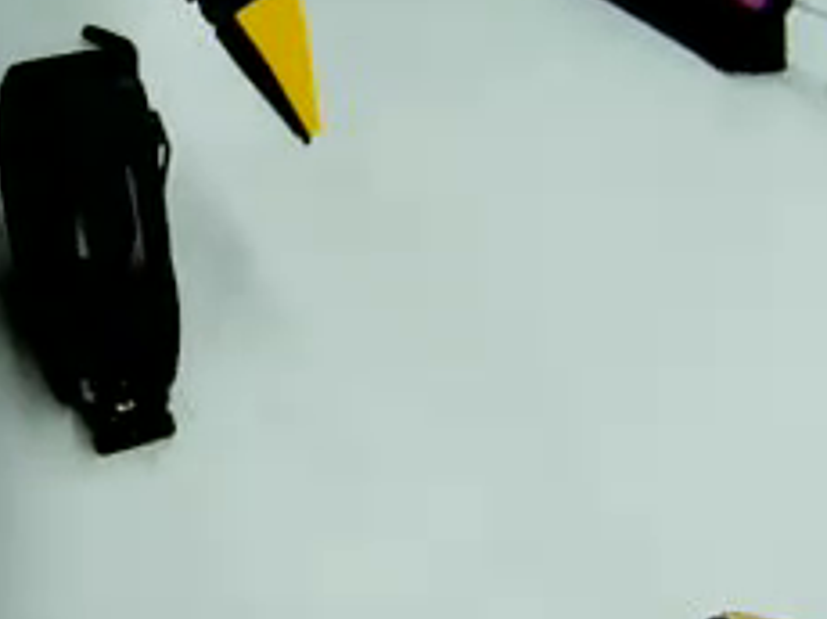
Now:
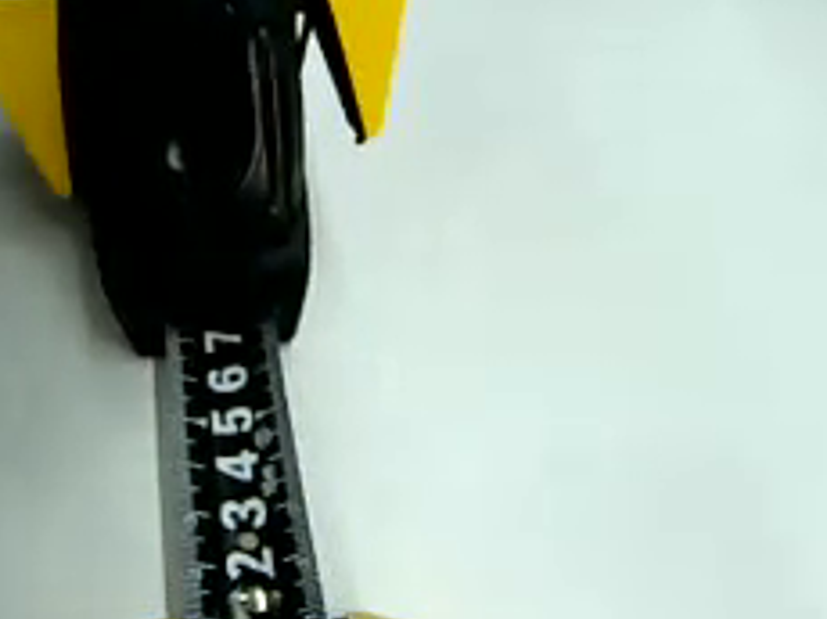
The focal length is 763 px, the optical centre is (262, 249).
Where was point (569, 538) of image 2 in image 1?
[399, 502]
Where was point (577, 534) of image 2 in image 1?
[404, 499]
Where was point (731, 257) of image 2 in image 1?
[520, 289]
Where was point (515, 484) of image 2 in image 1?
[354, 469]
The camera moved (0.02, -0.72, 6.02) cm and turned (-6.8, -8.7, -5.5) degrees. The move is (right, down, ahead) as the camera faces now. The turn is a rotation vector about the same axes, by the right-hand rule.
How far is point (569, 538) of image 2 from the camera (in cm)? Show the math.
Match in image 1: (399, 502)
Lens distortion: too large to triangulate
Estimated depth ≈ 13.3 cm
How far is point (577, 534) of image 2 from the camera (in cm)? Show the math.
Match in image 1: (404, 499)
Lens distortion: too large to triangulate
Estimated depth ≈ 13.3 cm
